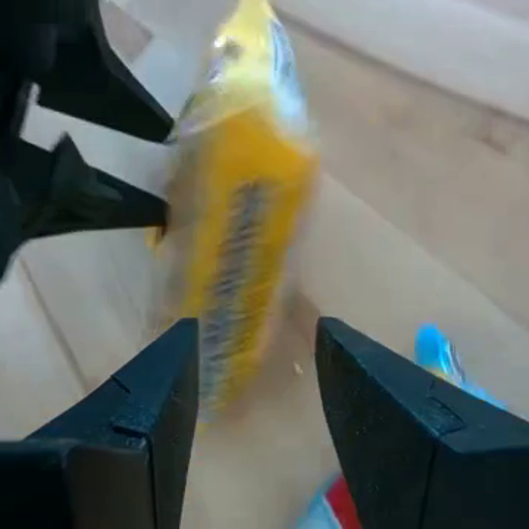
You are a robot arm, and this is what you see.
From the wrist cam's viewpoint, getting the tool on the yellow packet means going up.
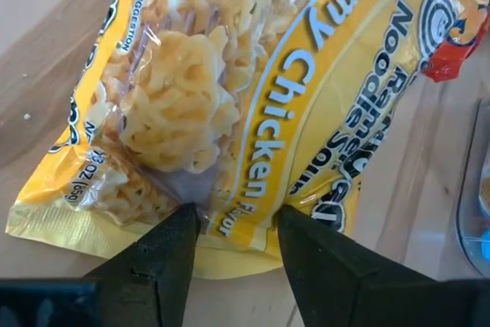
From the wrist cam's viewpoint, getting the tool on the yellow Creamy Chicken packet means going up.
